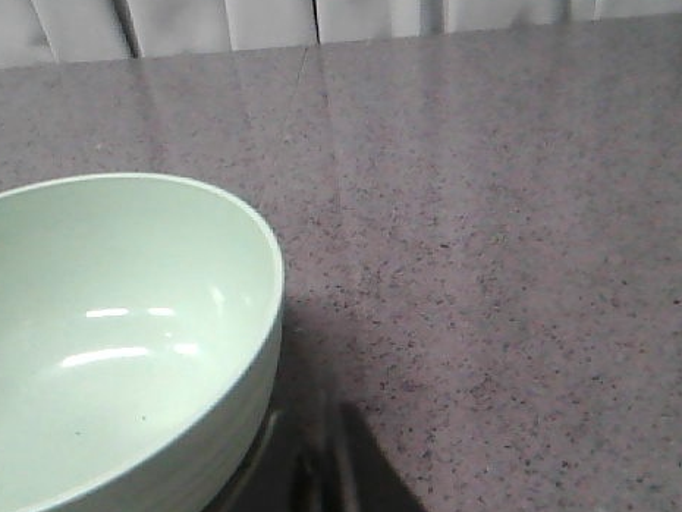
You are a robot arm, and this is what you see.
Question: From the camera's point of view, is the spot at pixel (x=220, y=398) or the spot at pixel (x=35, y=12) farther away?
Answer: the spot at pixel (x=35, y=12)

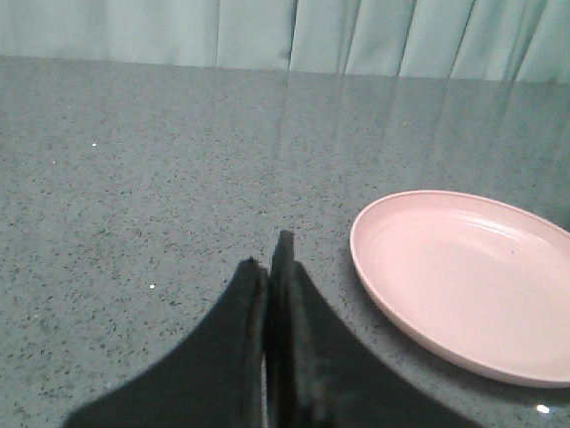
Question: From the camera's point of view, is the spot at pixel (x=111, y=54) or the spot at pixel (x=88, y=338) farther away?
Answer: the spot at pixel (x=111, y=54)

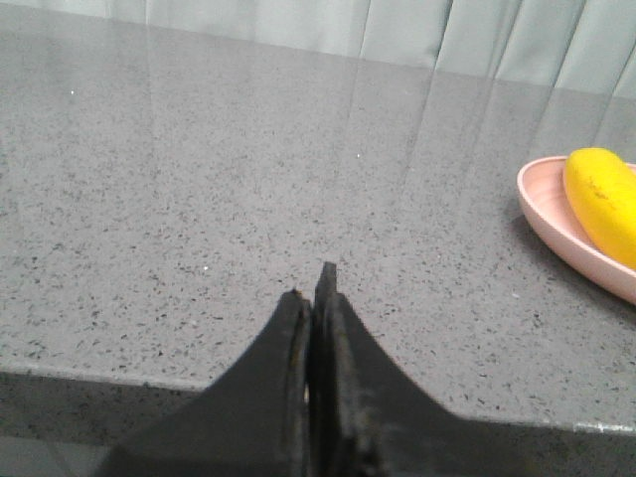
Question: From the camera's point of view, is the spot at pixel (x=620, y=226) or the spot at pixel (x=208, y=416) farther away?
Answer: the spot at pixel (x=620, y=226)

